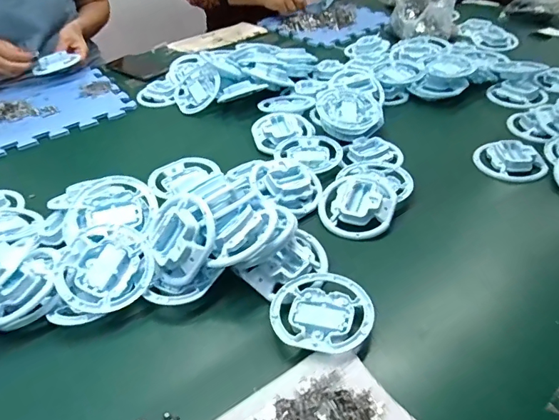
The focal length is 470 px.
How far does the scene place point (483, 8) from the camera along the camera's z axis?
1.288 metres

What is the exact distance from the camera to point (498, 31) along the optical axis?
3.628 feet

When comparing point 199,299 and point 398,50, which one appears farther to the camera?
point 398,50

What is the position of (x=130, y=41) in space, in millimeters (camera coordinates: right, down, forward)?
(-579, -654, 1821)

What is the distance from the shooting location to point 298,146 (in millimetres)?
786

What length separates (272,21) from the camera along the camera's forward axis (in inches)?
52.71

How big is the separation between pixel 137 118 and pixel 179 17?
1.005m

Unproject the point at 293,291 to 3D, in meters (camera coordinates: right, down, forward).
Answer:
(0.016, 0.091, 0.528)

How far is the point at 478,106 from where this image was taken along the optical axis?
0.896 metres

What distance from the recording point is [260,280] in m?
0.545

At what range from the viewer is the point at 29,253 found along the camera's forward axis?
553 mm

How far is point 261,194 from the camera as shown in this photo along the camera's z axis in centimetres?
65.4

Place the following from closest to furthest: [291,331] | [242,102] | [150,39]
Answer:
[291,331]
[242,102]
[150,39]

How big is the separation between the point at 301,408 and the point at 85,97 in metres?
0.839

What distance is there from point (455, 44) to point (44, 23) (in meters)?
0.982

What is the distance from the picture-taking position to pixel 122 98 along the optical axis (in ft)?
3.282

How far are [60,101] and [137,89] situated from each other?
0.522 ft

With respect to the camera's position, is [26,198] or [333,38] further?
[333,38]

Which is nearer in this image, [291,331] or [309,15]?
[291,331]

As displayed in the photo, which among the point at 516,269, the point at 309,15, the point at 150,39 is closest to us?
the point at 516,269

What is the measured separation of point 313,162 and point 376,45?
0.477 meters

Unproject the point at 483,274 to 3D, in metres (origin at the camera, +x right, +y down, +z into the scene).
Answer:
(0.242, 0.076, 0.556)

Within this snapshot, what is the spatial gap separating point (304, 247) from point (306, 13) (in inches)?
37.97
